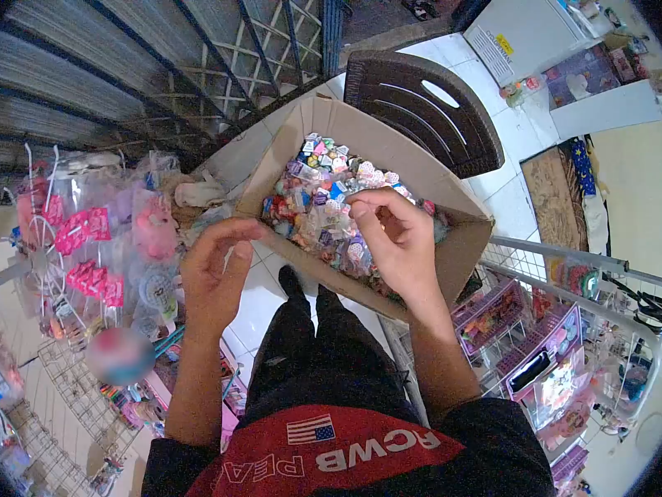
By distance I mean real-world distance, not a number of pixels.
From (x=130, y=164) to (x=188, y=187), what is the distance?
0.20m

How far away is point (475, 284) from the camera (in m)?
0.85

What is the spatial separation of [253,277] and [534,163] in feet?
6.05

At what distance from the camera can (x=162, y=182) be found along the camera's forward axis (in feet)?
1.71

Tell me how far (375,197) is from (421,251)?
0.07 m

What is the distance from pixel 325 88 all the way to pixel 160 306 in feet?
4.13

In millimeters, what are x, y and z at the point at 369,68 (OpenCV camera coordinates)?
(83, -375, 434)

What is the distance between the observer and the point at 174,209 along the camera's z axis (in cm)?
48.6

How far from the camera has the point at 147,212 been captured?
1.007ft

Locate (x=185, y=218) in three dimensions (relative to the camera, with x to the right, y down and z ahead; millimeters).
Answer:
(-338, -68, 522)

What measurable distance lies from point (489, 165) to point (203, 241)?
1.822 feet

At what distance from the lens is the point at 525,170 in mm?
1221

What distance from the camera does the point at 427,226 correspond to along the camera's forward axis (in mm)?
239

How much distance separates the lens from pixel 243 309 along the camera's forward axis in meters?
1.29

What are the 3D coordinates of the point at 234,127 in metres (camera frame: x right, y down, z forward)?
(-0.494, -0.623, 1.147)

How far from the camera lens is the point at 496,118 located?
4.001 feet

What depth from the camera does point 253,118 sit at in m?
1.15
